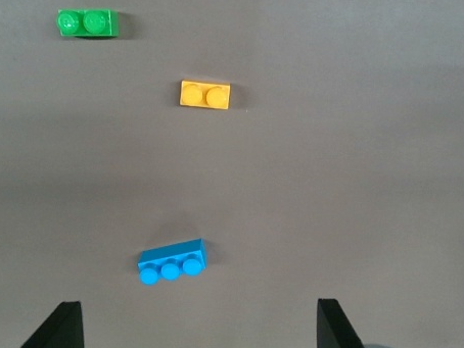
From this camera angle, which side of the green brick @ x=77, y=22 should you search to find the block @ x=186, y=257: right or left? Right.
To carry the green brick @ x=77, y=22 over to the block @ x=186, y=257, should the arm head toward the left side of the frame? No.
